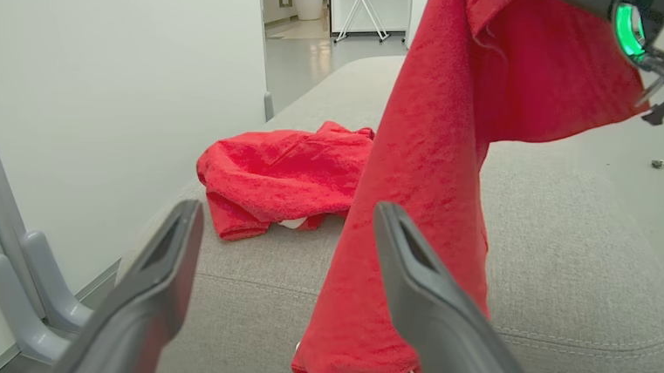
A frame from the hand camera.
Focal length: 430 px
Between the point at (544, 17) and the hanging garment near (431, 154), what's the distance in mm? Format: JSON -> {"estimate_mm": 82}
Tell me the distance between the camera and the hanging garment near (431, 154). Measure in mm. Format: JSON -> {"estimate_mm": 216}
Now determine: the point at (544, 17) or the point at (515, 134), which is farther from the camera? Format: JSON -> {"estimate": "point at (515, 134)"}
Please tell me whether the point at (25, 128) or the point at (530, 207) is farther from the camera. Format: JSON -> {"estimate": "point at (25, 128)"}
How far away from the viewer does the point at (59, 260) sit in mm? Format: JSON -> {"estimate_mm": 694}
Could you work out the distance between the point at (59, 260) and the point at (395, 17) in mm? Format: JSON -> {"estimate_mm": 3794}
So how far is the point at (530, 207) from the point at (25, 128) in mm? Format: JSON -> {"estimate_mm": 701}
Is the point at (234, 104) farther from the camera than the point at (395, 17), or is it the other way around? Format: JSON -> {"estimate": "point at (395, 17)"}
